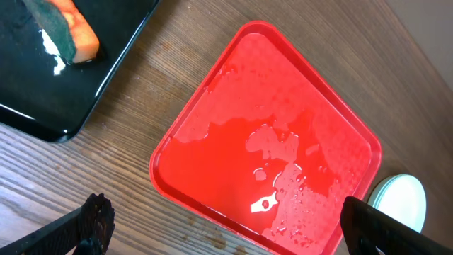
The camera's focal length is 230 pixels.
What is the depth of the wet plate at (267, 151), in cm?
38.7
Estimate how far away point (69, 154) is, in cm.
27.9
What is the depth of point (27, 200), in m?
0.268
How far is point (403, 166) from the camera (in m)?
0.536
